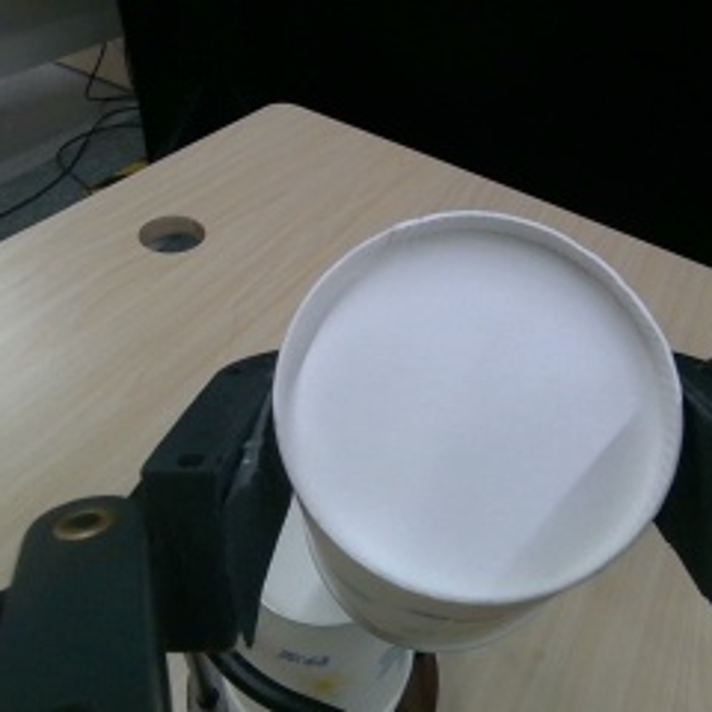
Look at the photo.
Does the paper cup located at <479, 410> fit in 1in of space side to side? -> No
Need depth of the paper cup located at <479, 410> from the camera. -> About 8.2cm
